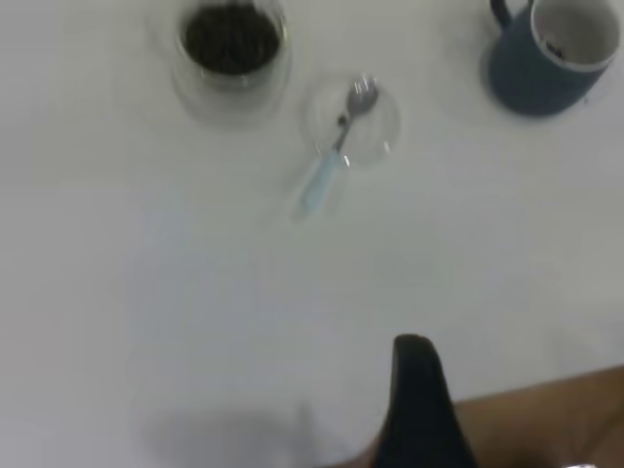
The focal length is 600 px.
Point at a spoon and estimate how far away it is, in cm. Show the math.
Position in the image: (363, 97)
Endpoints: (312, 210), (372, 77)
Span in pixels = √((372 − 312)² + (210 − 77)²) = 146 px
Actual span ≈ 13.9 cm
Distance from the camera = focal length × actual span ÷ span in pixels = 600 × 13.9 ÷ 146 = 57.1 cm
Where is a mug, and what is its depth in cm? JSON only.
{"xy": [575, 41], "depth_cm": 52.4}
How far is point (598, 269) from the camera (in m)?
0.54
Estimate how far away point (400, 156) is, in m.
0.54
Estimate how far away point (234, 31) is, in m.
0.47
